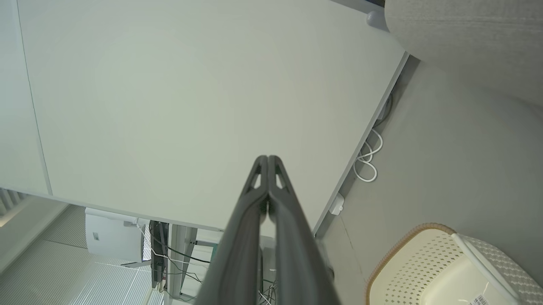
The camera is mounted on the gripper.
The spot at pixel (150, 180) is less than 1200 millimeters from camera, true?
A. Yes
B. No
A. Yes
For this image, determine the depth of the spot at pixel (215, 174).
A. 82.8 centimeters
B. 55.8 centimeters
A. 82.8 centimeters
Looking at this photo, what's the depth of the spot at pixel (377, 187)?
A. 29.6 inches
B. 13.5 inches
A. 29.6 inches
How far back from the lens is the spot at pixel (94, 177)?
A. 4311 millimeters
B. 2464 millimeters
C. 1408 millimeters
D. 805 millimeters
D. 805 millimeters
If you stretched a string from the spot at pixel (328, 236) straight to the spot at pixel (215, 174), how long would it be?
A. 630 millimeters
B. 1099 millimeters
A. 630 millimeters
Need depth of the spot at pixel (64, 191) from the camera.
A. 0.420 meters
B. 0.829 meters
B. 0.829 meters
